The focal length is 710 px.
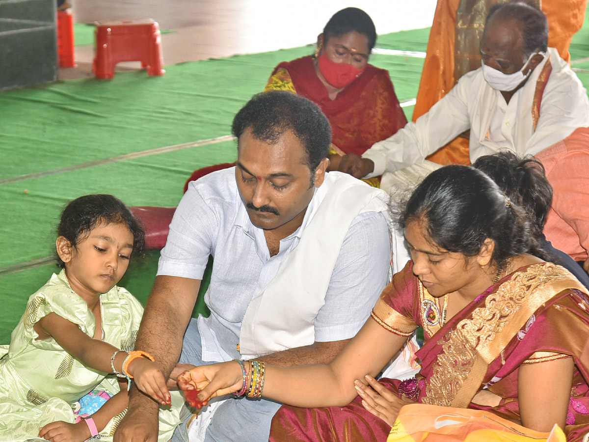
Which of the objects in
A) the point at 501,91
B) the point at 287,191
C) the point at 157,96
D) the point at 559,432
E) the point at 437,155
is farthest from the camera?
the point at 157,96

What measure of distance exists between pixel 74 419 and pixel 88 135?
3721mm

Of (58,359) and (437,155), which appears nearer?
(58,359)

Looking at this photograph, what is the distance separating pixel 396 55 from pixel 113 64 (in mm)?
3535

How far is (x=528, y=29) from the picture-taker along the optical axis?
130 inches

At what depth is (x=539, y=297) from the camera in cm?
173

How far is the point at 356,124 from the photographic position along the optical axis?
13.4 feet

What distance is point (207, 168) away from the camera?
371 cm

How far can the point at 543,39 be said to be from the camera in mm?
3348

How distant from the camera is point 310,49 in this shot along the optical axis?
8.99 meters

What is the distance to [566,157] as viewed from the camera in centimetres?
295

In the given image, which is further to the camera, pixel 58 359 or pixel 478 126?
pixel 478 126

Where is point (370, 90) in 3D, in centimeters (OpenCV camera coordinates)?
(44, -75, 408)

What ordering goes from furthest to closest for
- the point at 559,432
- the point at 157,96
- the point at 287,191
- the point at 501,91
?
the point at 157,96, the point at 501,91, the point at 287,191, the point at 559,432

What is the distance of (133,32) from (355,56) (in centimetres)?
413

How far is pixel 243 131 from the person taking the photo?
204 centimetres

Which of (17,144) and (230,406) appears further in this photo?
(17,144)

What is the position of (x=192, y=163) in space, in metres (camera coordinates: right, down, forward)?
(-0.73, -0.41, 5.08)

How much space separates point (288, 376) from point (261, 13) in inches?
441

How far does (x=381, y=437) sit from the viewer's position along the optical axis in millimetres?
1896

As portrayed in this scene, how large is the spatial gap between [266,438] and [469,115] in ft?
7.57

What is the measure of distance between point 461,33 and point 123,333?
3312 mm

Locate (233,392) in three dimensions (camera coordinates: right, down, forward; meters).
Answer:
(-0.16, 0.45, 1.86)
